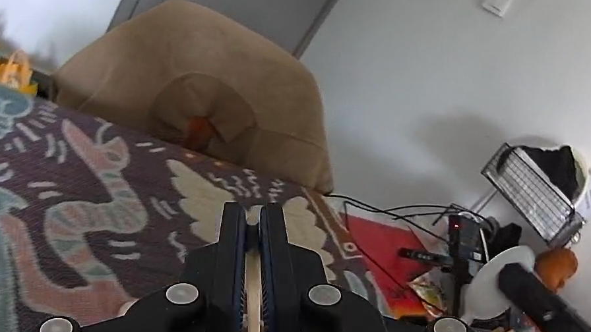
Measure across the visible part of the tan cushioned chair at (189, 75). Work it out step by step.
Physical size ~ 48.1 cm
Edge pixels: (92, 42), (324, 122)
Apparent size = sqrt((324 - 92)**2 + (122 - 42)**2) = 245 px
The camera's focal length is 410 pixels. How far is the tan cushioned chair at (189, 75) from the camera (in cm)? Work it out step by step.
Depth = focal length * physical size / apparent size = 410 * 48.1 / 245 = 80.5 cm
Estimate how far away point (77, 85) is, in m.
0.68
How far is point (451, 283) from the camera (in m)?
0.63
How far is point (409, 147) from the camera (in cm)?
123.1
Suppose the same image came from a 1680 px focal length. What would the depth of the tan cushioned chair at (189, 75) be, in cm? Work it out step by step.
Depth = focal length * physical size / apparent size = 1680 * 48.1 / 245 = 329.8 cm
